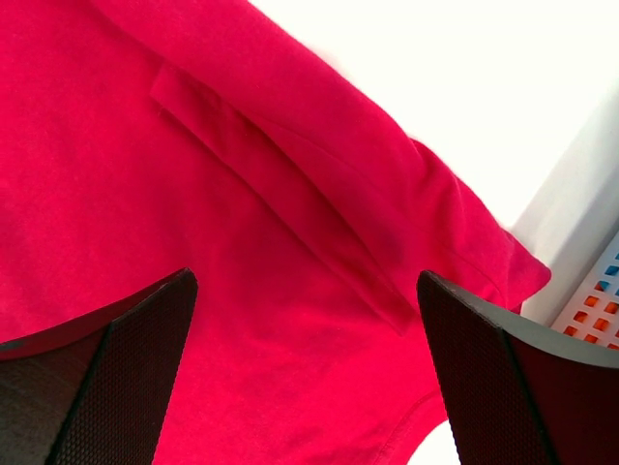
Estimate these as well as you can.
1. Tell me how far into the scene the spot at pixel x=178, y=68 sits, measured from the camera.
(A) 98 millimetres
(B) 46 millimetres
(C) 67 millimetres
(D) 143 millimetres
D
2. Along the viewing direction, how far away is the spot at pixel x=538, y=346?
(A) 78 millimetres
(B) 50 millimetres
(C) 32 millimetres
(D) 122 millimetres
A
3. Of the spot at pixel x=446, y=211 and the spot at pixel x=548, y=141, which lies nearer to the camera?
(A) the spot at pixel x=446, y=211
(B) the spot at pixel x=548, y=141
A
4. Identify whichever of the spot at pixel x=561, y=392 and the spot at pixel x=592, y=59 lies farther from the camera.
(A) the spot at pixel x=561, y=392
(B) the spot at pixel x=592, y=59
B
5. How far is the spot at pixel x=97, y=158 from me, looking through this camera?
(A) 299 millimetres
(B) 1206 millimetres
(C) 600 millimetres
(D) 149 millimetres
D
